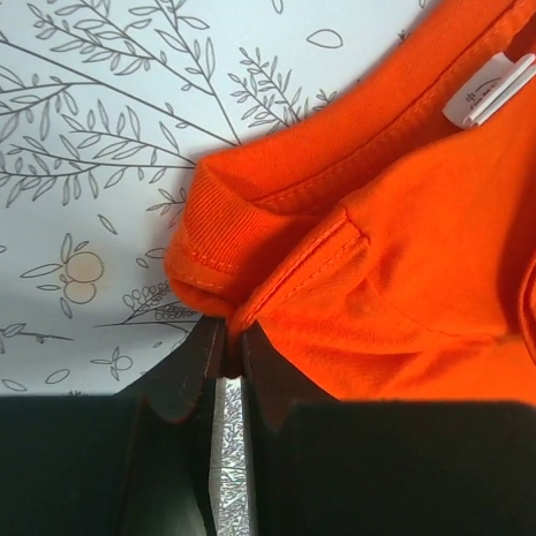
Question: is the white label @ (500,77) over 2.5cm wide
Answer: No.

